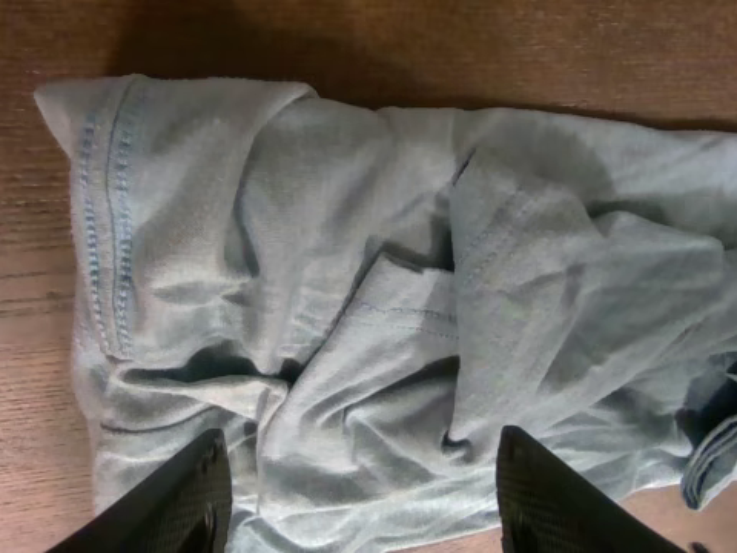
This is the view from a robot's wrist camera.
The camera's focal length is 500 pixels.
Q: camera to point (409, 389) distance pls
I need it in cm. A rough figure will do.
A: 17 cm
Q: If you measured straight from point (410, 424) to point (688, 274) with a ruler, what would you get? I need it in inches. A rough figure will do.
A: 4 in
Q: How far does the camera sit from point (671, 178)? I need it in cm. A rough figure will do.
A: 17 cm
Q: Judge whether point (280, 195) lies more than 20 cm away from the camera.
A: no
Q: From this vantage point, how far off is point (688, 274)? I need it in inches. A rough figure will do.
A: 7 in
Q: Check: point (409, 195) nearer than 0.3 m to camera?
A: yes
